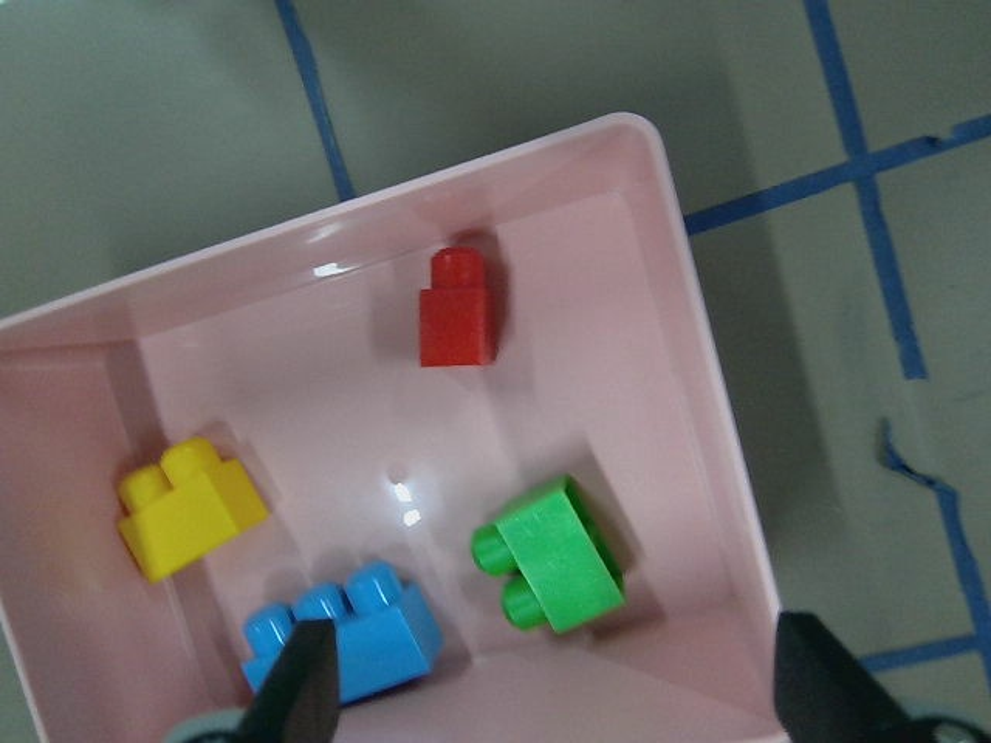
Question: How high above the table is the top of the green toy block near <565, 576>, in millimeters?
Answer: Its top is 34 mm up.

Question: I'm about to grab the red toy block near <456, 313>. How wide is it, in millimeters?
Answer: Approximately 34 mm.

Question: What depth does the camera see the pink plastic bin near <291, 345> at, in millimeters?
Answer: Roughly 385 mm.

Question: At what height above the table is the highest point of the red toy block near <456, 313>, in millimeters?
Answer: Its top is 31 mm up.

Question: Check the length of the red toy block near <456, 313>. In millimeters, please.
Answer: It comes to about 56 mm.

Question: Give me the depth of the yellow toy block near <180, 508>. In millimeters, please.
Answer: The camera is 372 mm from the yellow toy block near <180, 508>.

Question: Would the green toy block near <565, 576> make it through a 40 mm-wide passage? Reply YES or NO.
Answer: NO.

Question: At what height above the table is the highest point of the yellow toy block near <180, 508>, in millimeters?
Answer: Its top is 33 mm up.

